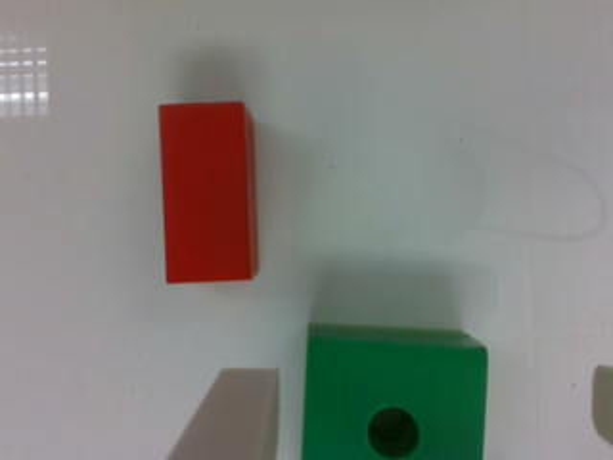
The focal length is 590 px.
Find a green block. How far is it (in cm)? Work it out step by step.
Pixel: (395, 393)
Endpoints: (307, 391), (485, 400)
Size in the image = √((485 − 307)² + (400 − 391)²) = 178 px
Real size ≈ 5.9 cm
Depth = focal length × real size ÷ size in the image = 590 × 5.9 ÷ 178 = 19.6 cm
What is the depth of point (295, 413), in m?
0.225
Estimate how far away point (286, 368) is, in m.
0.225
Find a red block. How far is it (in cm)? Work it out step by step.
Pixel: (207, 138)
Endpoints: (205, 105), (213, 281)
Size in the image = √((213 − 205)² + (281 − 105)²) = 176 px
Real size ≈ 5.8 cm
Depth = focal length × real size ÷ size in the image = 590 × 5.8 ÷ 176 = 19.4 cm
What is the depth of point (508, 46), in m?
0.221
